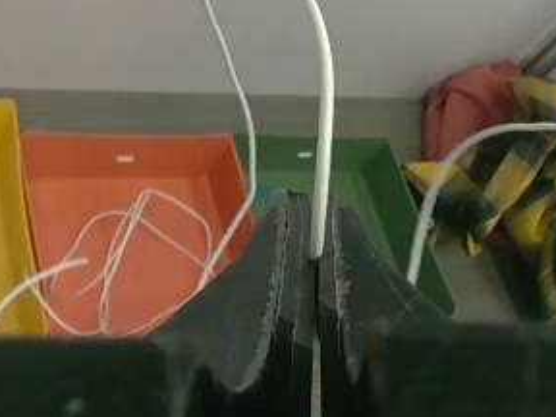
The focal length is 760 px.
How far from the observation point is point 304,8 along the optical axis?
2.328ft

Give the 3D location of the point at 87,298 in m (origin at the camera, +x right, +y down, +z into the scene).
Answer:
(-0.147, 0.068, 0.613)

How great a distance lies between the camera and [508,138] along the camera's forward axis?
0.774 m

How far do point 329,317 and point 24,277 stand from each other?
520 mm

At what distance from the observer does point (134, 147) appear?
64.6 cm

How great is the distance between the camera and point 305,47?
2.517 ft

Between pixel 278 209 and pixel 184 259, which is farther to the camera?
pixel 184 259

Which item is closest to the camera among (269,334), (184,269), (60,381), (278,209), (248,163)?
(60,381)

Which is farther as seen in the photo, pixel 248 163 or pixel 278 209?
pixel 248 163

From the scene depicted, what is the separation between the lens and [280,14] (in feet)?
2.324

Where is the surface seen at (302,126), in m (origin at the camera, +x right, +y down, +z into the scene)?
(0.027, -0.090, 0.822)

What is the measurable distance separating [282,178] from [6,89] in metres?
0.271

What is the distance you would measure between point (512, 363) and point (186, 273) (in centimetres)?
63.8

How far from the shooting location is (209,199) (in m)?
0.710

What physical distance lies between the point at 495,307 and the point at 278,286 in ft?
2.479

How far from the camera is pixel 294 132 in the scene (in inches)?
32.06

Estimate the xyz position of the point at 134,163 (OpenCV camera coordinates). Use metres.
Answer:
(-0.124, -0.041, 0.667)

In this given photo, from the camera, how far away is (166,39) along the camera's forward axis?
690mm

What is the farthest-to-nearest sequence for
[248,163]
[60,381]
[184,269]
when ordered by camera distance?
[248,163]
[184,269]
[60,381]

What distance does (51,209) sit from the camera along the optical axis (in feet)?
2.089

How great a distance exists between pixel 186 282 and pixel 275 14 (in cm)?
26.0

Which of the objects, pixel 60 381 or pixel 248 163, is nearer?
pixel 60 381

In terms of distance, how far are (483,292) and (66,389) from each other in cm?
81.7
